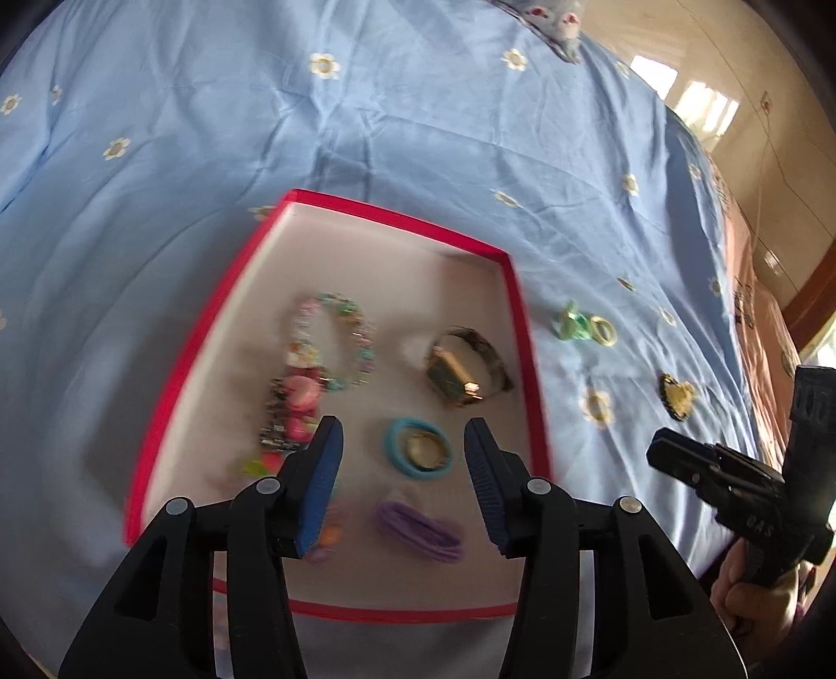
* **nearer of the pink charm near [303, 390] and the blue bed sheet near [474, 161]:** pink charm
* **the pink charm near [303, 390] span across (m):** 0.017
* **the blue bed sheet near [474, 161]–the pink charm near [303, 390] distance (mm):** 428
